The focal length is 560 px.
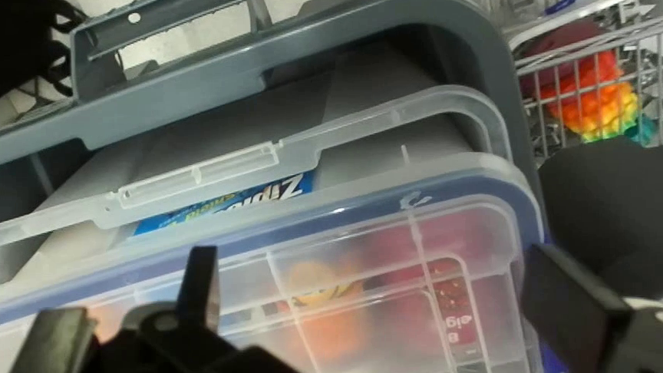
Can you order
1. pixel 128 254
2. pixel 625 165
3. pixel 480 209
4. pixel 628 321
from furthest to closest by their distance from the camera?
pixel 625 165, pixel 128 254, pixel 480 209, pixel 628 321

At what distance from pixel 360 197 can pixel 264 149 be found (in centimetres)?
8.4

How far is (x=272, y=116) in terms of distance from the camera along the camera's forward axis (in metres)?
0.463

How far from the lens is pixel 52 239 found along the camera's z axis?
429 millimetres

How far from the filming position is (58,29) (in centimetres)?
128.7

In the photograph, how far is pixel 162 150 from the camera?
19.31 inches

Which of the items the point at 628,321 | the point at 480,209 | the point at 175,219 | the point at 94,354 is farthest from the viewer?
the point at 175,219

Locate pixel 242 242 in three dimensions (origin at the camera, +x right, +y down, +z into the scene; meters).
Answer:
(-0.052, 0.033, 0.323)

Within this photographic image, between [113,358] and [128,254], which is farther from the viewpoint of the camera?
[128,254]

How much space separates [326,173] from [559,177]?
1.152 ft

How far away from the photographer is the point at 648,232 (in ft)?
1.545

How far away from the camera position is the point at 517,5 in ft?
3.885

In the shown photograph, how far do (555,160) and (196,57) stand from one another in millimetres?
448

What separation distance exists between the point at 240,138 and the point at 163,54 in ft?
3.247

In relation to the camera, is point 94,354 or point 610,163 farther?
point 610,163

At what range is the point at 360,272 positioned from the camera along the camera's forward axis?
1.091 ft

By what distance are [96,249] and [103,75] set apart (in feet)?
0.430

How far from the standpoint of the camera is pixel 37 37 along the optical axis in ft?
4.002

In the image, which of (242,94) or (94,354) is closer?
(94,354)

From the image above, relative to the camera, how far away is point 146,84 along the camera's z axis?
1.141ft

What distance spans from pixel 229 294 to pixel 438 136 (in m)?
0.164

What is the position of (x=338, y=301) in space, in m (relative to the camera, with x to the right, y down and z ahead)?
(0.004, 0.070, 0.344)

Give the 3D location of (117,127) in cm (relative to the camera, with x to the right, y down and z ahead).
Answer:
(-14.1, -3.9, 35.9)
